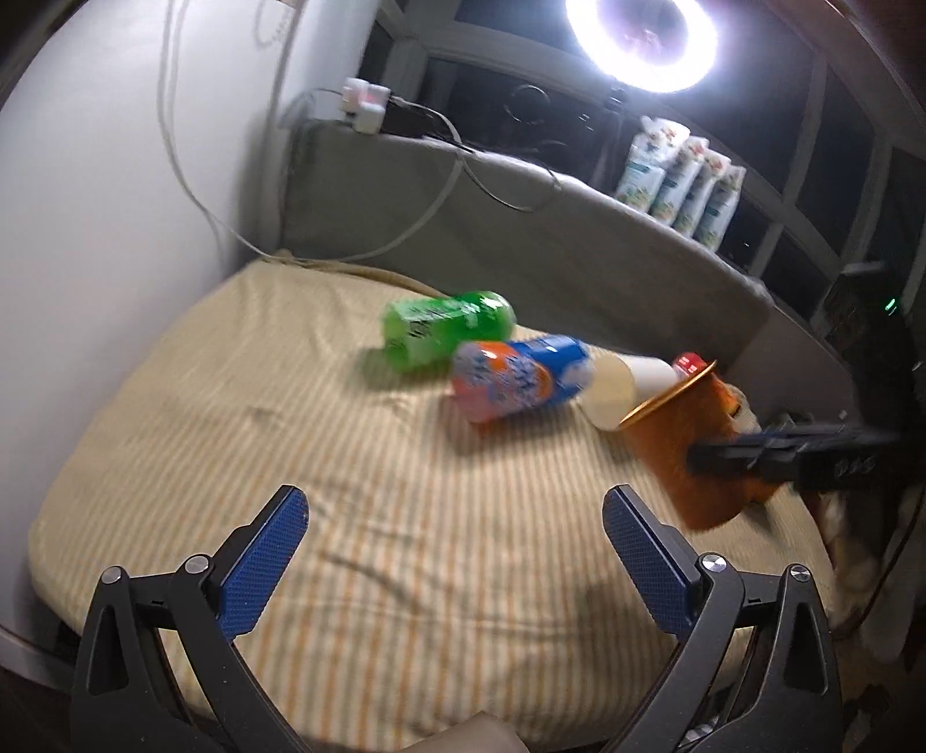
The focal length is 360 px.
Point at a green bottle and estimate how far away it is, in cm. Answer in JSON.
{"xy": [422, 333], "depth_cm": 29.3}
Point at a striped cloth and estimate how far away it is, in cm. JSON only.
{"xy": [455, 578], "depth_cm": 18.4}
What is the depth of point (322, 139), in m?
0.367
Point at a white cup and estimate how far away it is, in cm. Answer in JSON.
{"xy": [625, 383], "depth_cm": 29.6}
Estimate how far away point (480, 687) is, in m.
0.135
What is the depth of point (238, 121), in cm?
28.8
